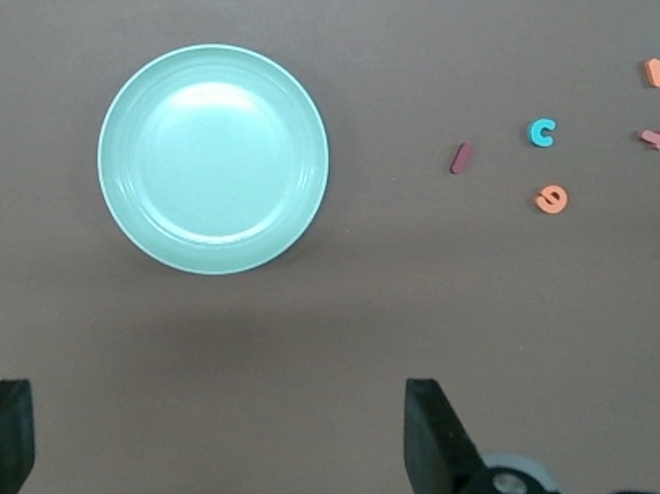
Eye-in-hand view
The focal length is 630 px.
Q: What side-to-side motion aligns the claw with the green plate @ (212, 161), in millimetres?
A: 33 millimetres left
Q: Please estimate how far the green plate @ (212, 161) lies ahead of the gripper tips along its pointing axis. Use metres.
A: 0.397 metres
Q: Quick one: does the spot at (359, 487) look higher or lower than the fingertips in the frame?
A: lower
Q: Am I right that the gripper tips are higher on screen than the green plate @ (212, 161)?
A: no
